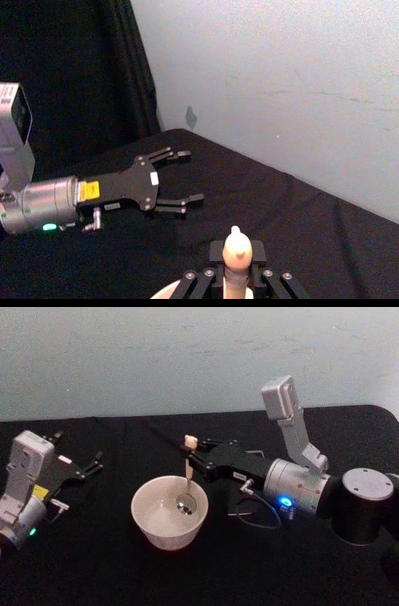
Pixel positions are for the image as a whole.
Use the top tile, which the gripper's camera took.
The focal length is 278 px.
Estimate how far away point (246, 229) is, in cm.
43.9
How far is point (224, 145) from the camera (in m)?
0.716
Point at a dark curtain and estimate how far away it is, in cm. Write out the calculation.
Location: (64, 70)
Endpoints: (21, 82), (142, 46)
Size in pixels = √((142 - 21)² + (82 - 46)²) = 126 px
Physical size ≈ 34.7 cm
Depth = focal length × physical size / size in pixels = 278 × 34.7 / 126 = 76.6 cm
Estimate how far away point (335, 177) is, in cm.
47.9
